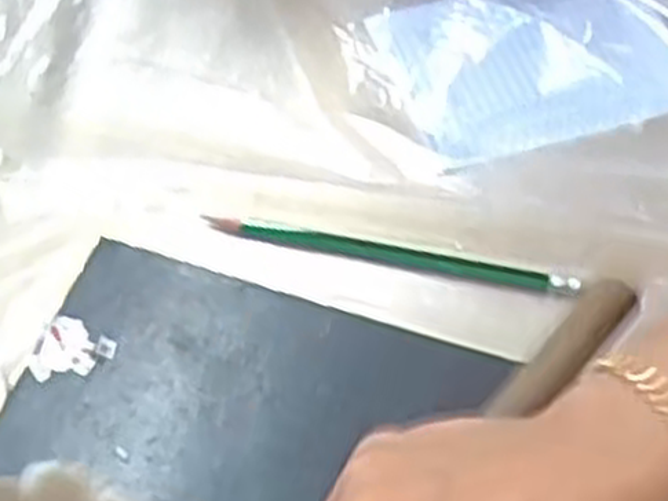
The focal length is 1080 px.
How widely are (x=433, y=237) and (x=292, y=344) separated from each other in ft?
0.288

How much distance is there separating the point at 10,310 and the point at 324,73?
18.6 centimetres

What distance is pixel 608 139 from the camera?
0.501 meters

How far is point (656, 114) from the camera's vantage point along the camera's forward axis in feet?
1.671

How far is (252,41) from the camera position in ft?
1.787

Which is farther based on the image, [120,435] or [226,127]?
[226,127]

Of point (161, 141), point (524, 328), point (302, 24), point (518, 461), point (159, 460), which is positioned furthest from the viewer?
point (302, 24)

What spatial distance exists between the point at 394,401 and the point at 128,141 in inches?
7.13

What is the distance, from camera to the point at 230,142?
0.502 metres

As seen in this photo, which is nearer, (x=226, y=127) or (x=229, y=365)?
(x=229, y=365)

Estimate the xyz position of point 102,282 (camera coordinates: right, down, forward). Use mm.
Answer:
(-93, 13, 444)

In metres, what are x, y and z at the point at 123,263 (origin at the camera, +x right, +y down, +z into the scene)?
(-0.086, 0.005, 0.450)

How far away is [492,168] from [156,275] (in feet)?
0.533

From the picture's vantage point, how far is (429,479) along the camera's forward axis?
0.304m

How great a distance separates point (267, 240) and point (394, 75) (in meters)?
0.113

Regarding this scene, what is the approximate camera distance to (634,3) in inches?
21.45

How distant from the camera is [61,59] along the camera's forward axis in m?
0.540

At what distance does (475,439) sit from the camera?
320 millimetres

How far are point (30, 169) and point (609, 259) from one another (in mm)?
260

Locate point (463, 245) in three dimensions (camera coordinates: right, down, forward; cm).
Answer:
(5.7, -0.2, 47.4)

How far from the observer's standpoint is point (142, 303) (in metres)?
0.440

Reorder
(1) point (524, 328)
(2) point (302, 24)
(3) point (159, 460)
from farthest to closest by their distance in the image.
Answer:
(2) point (302, 24)
(1) point (524, 328)
(3) point (159, 460)

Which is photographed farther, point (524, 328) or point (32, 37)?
point (32, 37)
